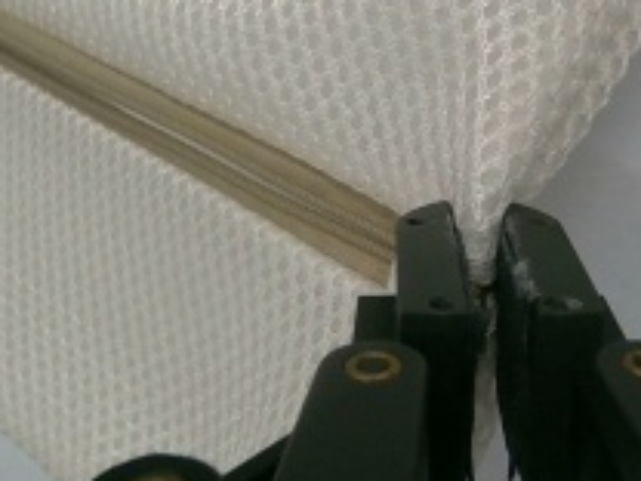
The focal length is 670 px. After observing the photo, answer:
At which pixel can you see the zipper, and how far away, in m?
(93,97), 0.182 m

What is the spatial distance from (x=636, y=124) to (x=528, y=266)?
9.2cm

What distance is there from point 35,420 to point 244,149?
0.272 ft

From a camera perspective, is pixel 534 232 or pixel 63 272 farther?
pixel 63 272

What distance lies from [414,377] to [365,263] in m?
0.065

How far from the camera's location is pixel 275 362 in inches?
5.34

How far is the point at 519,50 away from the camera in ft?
0.342

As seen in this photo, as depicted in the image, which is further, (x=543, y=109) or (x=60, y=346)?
(x=60, y=346)

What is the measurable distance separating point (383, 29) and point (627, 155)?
2.84 inches

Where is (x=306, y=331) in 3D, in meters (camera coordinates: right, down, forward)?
(-0.002, 0.017, 0.130)

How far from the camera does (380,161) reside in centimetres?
12.5

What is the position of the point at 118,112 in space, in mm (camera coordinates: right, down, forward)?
(-49, -32, 178)

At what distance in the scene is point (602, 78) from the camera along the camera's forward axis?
0.118 m

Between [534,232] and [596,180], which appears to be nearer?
[534,232]

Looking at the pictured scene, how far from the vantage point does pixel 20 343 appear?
0.589 ft

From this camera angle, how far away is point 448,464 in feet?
0.258

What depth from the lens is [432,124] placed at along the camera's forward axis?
11.4 centimetres

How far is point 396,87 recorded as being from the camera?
0.118 m
